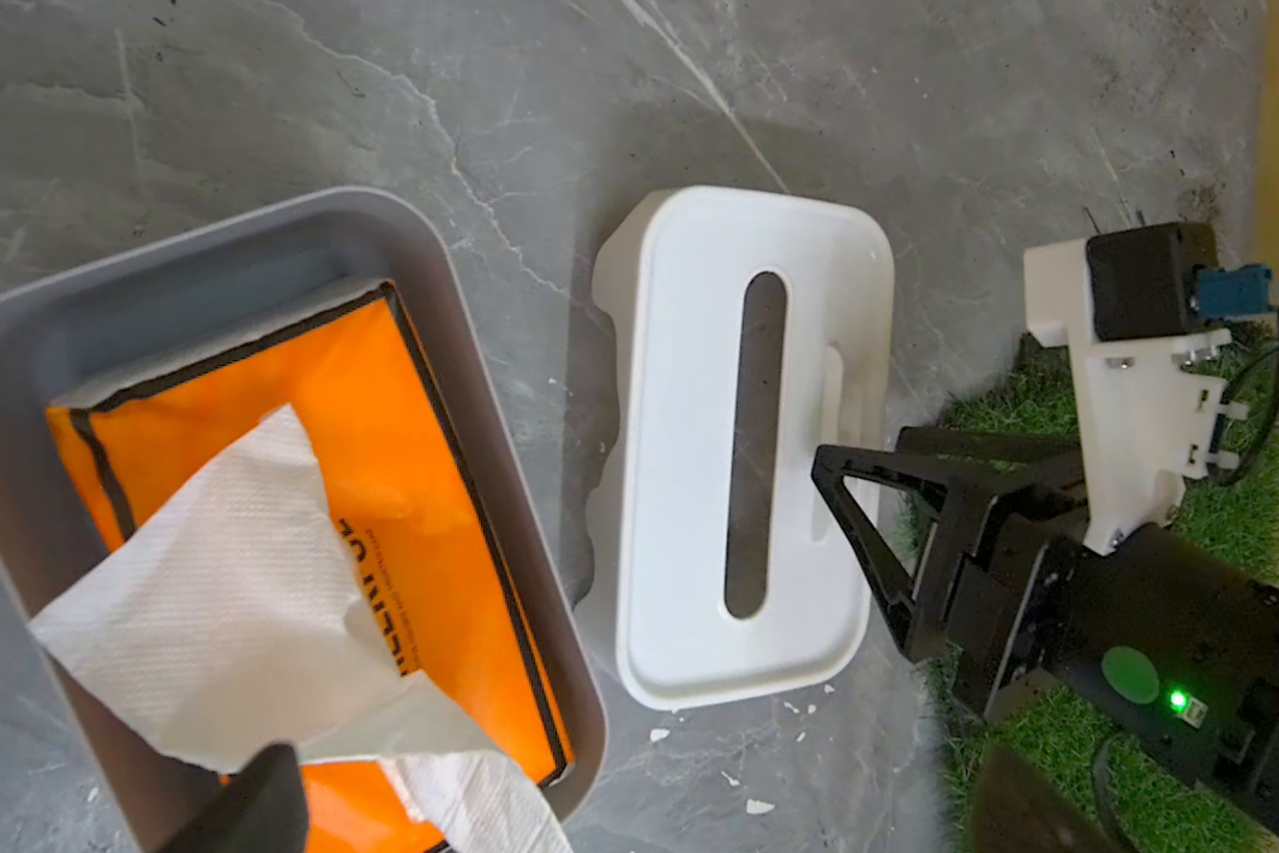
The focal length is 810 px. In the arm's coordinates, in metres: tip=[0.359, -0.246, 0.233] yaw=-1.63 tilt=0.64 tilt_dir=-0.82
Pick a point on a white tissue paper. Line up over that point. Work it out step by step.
White tissue paper: at (216, 632)
Where the gripper would land: (390, 530)
Gap right in the image ≈ -0.042 m
Gap up in the image ≈ -0.012 m
Image right, in the arm's axes = (cos(yaw), sin(yaw)) = (cos(-1.63), sin(-1.63)) = (-0.059, -0.998)
Image up, in the arm's axes = (-sin(yaw), cos(yaw)) = (0.998, -0.059)
Move = gap right × image right + gap up × image up = -0.042 × (-0.059, -0.998) + (-0.012) × (0.998, -0.059) = (-0.009, 0.043) m
New position = tip + move = (0.359, -0.246) + (-0.009, 0.043) = (0.350, -0.203) m
Length of the move = √((-0.009)² + 0.043²) = 0.044 m
Lined up to begin with (within 0.02 m)? 0.044 ≥ 0.02, so no
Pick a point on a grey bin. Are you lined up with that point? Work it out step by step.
Grey bin: at (144, 317)
Where the gripper would land: (390, 530)
Gap right in the image ≈ -0.062 m
Gap up in the image ≈ 0.055 m
Image right, in the arm's axes = (cos(yaw), sin(yaw)) = (cos(-1.63), sin(-1.63)) = (-0.059, -0.998)
Image up, in the arm's axes = (-sin(yaw), cos(yaw)) = (0.998, -0.059)
Move = gap right × image right + gap up × image up = -0.062 × (-0.059, -0.998) + 0.055 × (0.998, -0.059) = (0.059, 0.059) m
New position = tip + move = (0.359, -0.246) + (0.059, 0.059) = (0.418, -0.187) m
Length of the move = √(0.059² + 0.059²) = 0.083 m
Lined up (within 0.02 m)? 0.083 ≥ 0.02, so no
